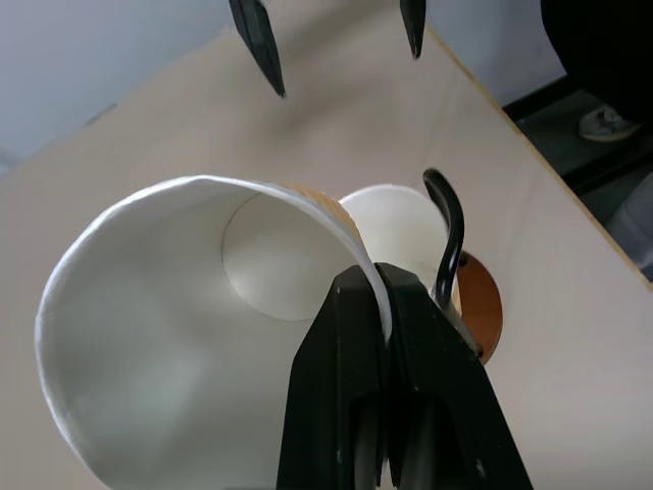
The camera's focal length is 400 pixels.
Which one is more in the foreground, point 253,29 or point 81,403? Point 81,403.
Do you think point 460,79 or point 368,290 is closer to the camera? Point 368,290.
Based on this photo, what's the distance between point 647,151 and point 579,300? Round it. About 84 centimeters.
Tell me how far into the scene point 254,298 sits, measured from the camera. Round it. About 15 centimeters.
From the camera's point of view, how much farther is point 647,151 than point 579,300? Round it. About 60 centimeters.
Kindly provide the distance between point 81,403 and point 254,298. Round it. About 8 centimeters.
